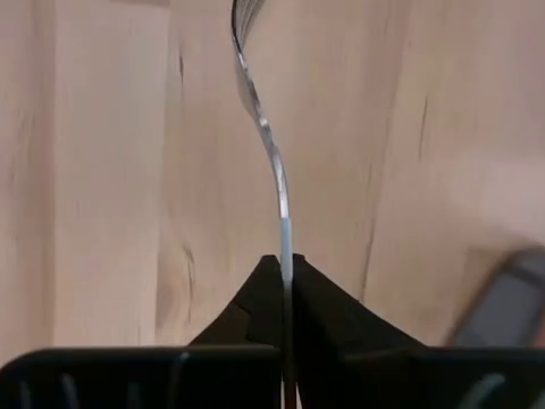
| camera depth of pixel 220,53 | 13.8 centimetres |
| Euclidean pixel 454,39–pixel 220,53 | 9.4 centimetres |
| estimated depth of pixel 454,39 | 15.2 centimetres |
| closer one (pixel 334,259, pixel 243,65) | pixel 243,65 |
| depth of pixel 236,43 | 13.8 centimetres |
